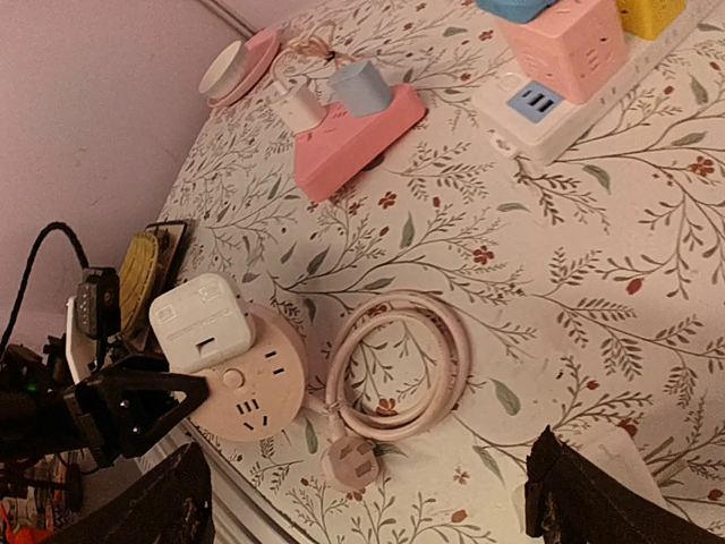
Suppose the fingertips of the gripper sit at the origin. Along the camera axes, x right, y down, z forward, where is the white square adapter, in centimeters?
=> (-10.5, -1.8, 13.7)
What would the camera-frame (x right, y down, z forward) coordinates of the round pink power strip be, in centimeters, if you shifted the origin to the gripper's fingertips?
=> (-7.5, 2.9, 15.8)
